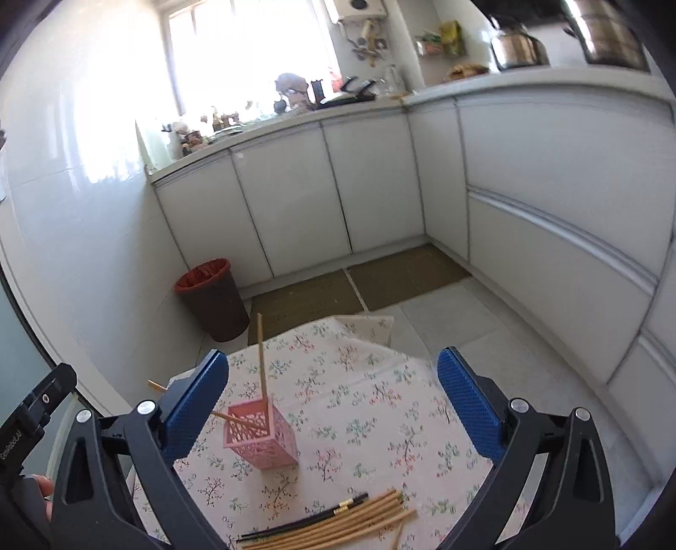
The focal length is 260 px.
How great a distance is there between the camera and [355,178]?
1.10 m

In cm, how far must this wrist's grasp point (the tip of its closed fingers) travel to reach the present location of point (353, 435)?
30.3

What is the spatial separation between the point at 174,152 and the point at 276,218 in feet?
2.60

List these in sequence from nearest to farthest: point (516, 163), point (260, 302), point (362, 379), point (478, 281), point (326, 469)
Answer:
point (326, 469)
point (362, 379)
point (516, 163)
point (478, 281)
point (260, 302)

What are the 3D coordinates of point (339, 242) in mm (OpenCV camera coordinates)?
(25, -178, 1244)

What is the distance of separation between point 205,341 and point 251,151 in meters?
0.87

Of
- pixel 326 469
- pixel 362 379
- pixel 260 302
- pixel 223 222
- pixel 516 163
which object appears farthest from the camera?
pixel 260 302

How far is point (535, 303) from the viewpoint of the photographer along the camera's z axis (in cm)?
62.0

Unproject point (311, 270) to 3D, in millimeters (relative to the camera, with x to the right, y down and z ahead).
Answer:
(-113, -48, 1295)

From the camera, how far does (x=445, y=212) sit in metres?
1.02

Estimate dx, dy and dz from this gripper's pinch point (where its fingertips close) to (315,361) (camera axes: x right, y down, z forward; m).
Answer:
(-0.038, 0.126, 0.373)

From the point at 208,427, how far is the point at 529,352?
887mm

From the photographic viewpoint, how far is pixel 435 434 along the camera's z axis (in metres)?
0.31

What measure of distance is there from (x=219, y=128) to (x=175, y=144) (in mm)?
313

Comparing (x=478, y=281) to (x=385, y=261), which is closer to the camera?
(x=478, y=281)

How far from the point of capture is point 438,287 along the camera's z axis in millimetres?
1028

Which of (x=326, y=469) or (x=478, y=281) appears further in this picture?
(x=478, y=281)

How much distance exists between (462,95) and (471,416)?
0.90m

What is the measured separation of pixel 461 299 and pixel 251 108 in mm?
1616

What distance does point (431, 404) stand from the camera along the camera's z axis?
362 mm

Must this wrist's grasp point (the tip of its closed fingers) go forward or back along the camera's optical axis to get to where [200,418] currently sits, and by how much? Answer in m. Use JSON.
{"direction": "back", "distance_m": 0.051}

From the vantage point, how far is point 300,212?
1133 millimetres

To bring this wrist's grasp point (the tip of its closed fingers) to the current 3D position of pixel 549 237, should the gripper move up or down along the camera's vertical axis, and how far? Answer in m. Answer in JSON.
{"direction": "up", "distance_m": 0.146}

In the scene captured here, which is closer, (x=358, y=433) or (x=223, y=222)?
(x=358, y=433)

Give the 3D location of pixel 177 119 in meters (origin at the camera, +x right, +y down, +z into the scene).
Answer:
(-0.990, -1.014, 1.191)

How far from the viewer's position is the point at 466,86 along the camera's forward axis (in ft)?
1.77

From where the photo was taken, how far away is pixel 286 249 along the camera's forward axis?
3.964 ft
